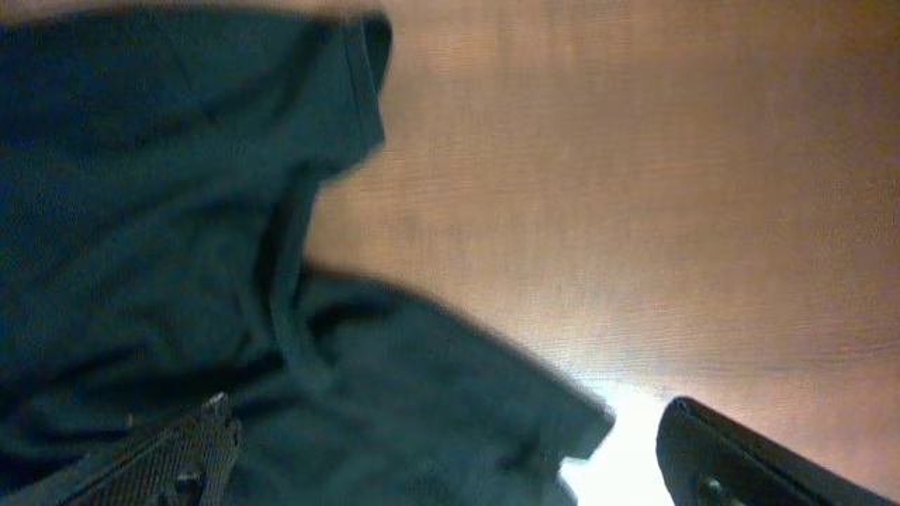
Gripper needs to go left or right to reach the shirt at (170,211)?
left

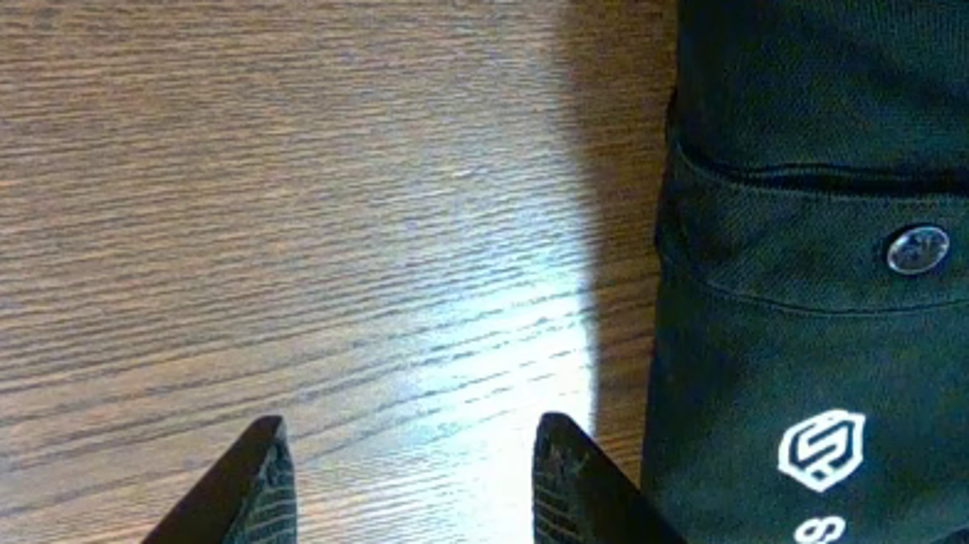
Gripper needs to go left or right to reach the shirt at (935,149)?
right

